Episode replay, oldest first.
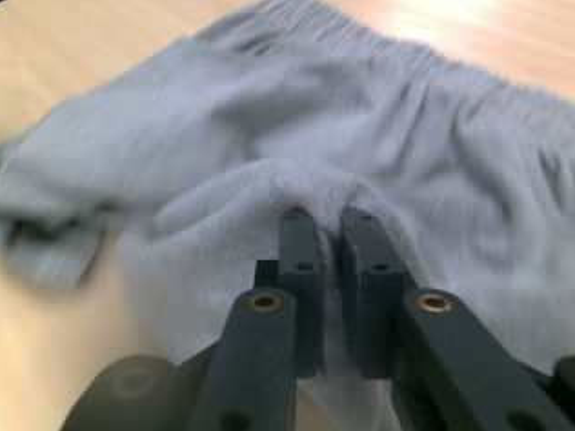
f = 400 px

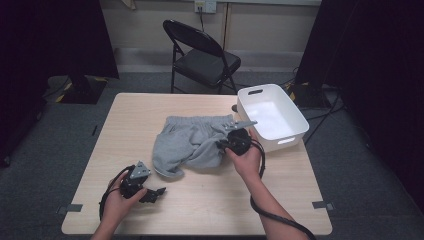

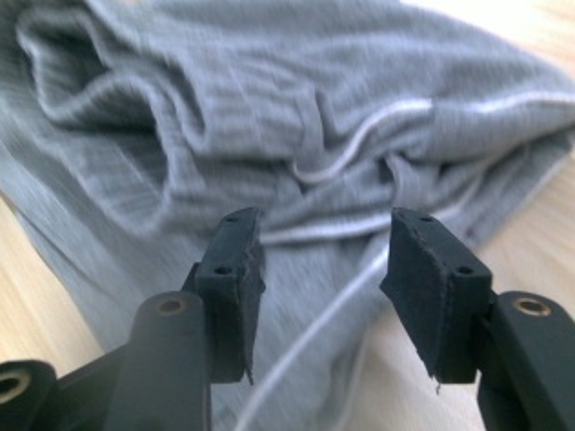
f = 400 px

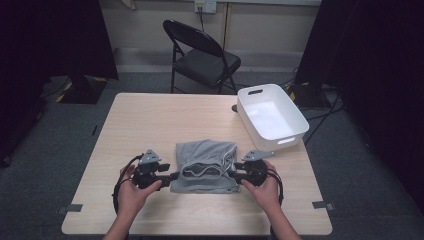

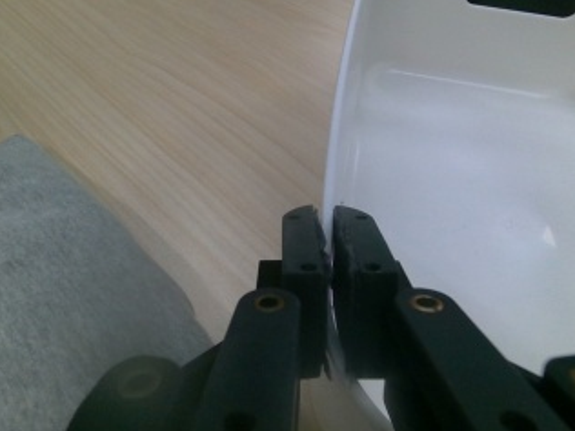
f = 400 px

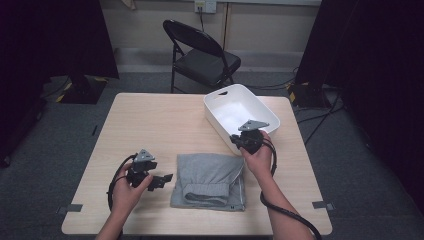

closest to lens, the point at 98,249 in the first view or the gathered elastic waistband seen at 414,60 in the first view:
point at 98,249 in the first view
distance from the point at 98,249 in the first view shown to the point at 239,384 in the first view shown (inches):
7.9
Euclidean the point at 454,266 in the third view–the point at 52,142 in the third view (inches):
5.8
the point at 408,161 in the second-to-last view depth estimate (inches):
9.3
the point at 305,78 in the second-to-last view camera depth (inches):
11.3
